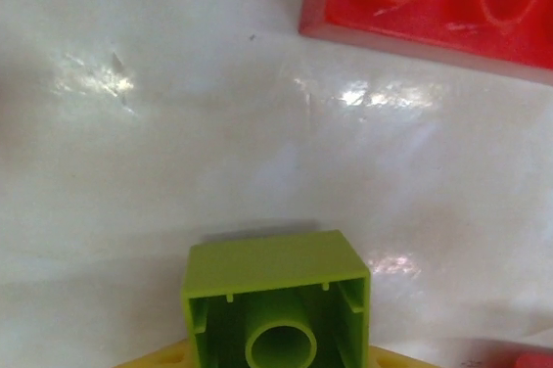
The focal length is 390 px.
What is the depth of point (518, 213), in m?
0.094
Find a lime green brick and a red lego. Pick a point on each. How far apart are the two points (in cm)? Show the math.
Lime green brick: at (277, 305), depth ≈ 7.3 cm
Red lego: at (527, 23), depth ≈ 5.8 cm
Offset across the image ≈ 6.0 cm
Depth offset = 7.3 − 5.8 = 1.5 cm
Total distance = √(offset across the image² + depth offset²) = √(6.0² + 1.5²) = 6.2 cm
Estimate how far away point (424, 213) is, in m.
0.090
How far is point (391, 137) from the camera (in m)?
0.082
